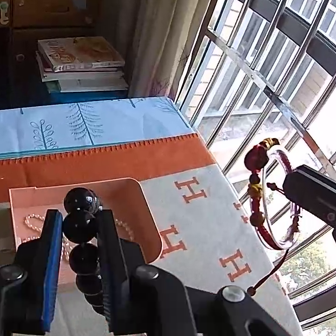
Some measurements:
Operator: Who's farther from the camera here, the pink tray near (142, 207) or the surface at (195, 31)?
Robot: the surface at (195, 31)
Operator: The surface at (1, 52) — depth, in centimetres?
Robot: 100.9 centimetres
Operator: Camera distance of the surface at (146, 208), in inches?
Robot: 15.1 inches
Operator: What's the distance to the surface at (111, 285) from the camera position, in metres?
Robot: 0.076 metres
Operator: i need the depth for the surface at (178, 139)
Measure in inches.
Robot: 21.9 inches
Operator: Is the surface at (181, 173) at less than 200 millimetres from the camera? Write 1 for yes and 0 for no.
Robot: 0
